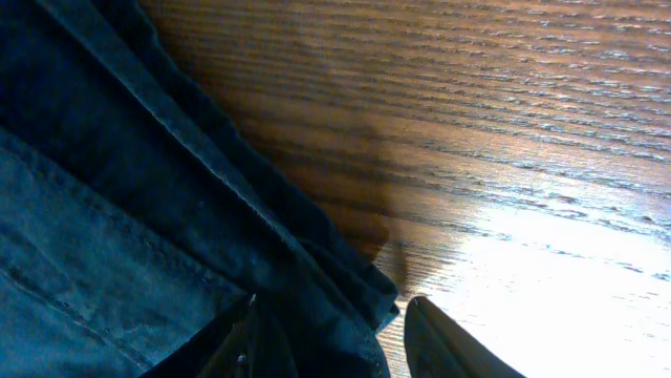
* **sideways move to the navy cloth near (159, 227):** 5 cm to the left
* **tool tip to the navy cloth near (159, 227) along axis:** 2 cm
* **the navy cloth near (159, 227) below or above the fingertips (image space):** above
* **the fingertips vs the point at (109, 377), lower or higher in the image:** higher
